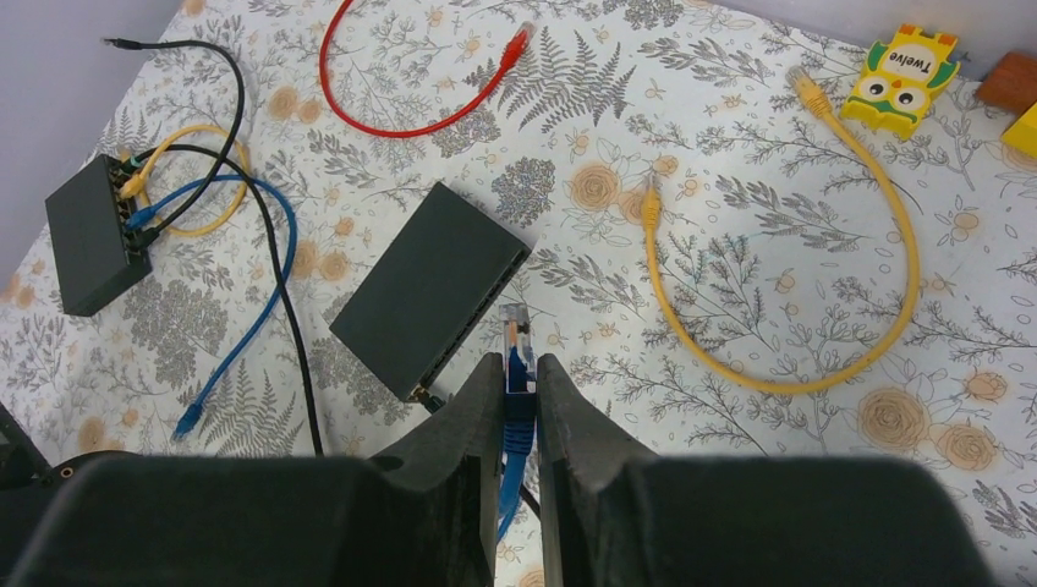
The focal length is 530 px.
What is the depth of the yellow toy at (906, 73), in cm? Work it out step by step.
Actual span: about 6.6 cm
Endpoints: (881, 127), (925, 36)
Span in pixels = sqrt((925 - 881)^2 + (127 - 36)^2) = 101 px
Distance from the camera = focal length * actual span / span in pixels = 530 * 6.6 / 101 = 34.6 cm
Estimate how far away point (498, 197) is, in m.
0.456
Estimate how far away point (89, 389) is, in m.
0.566
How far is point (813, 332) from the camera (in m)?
0.358
